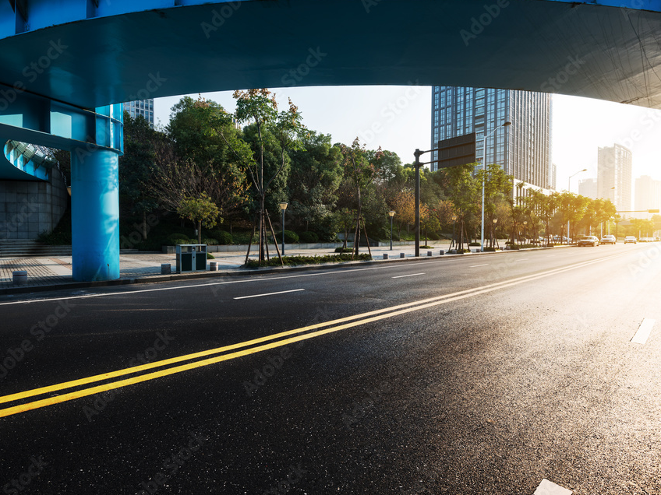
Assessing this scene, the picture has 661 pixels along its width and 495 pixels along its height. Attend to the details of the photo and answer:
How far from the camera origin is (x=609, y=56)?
25.0 feet

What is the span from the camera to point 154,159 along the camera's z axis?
29.0m

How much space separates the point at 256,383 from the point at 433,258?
73.8 ft

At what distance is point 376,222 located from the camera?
49696 mm

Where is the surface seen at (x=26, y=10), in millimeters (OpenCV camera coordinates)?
(-5974, -4655, 6958)

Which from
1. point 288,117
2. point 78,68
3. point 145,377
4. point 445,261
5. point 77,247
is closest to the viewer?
point 145,377

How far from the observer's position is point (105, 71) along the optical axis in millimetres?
8302

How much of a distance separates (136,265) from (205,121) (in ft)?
57.3

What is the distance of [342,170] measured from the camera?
4327 centimetres

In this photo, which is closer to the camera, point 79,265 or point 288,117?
point 79,265

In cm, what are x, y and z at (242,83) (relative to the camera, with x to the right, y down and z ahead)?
(-235, -435, 948)

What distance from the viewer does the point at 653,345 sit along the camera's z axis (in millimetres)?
5291

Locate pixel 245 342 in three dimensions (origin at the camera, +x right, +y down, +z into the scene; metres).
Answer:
(-1.20, 1.33, 5.01)

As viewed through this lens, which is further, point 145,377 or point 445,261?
point 445,261

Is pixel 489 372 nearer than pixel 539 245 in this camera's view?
Yes

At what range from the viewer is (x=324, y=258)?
19105 millimetres

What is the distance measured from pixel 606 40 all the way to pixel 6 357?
11116mm

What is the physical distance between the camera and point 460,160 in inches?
816

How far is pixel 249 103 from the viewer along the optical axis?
50.4ft

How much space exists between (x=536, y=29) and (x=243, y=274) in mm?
11709

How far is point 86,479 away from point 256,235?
109 feet

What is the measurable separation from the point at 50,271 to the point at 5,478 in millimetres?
14360

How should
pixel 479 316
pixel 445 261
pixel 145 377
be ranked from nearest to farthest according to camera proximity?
pixel 145 377
pixel 479 316
pixel 445 261
